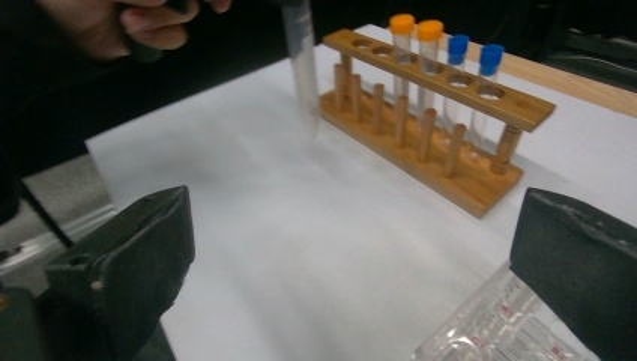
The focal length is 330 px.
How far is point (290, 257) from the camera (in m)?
0.274
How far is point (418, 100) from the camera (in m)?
0.331
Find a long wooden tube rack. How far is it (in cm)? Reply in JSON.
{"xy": [472, 179], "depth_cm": 29.9}
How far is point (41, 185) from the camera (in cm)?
132.9
